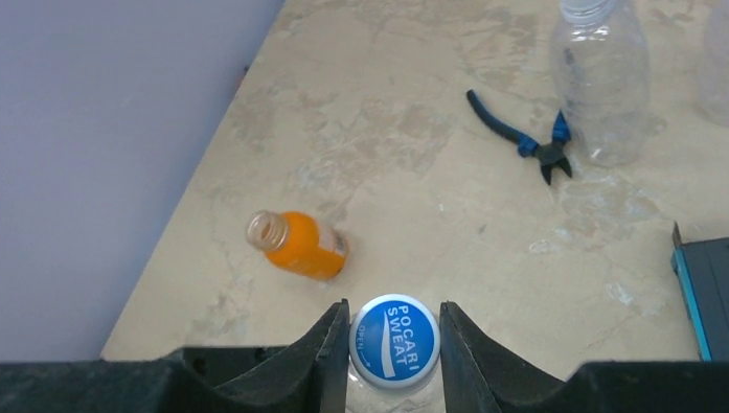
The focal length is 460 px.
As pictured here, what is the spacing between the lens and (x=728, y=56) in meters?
0.302

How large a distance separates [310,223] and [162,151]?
35.8 centimetres

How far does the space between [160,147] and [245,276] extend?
25.9 cm

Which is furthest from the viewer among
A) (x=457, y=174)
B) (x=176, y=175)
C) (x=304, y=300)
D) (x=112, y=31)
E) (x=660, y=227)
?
(x=176, y=175)

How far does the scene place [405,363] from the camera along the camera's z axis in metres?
0.141

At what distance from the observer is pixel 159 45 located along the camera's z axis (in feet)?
2.186

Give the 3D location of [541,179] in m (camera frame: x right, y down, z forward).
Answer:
(0.177, -0.027, 0.440)

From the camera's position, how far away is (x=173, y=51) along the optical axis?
683 mm

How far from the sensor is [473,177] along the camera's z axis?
47.9cm

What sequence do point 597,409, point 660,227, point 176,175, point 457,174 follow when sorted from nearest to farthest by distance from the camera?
point 597,409 < point 660,227 < point 457,174 < point 176,175

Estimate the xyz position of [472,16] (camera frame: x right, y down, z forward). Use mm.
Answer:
(134, -236, 551)

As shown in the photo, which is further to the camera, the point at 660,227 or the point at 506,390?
the point at 660,227

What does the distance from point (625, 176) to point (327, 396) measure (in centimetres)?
39.7

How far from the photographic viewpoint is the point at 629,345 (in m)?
0.355

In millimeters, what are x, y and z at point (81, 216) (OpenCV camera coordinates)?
(-391, 15, 658)

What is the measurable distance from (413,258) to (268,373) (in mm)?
405

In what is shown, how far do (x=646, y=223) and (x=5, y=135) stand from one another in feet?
2.321

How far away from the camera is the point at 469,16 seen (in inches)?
21.80

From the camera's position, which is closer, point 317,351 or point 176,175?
point 317,351

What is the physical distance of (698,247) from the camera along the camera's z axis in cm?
31.6

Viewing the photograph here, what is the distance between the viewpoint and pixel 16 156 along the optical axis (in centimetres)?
58.5

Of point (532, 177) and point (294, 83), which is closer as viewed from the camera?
point (532, 177)

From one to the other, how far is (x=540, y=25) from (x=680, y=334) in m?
0.349
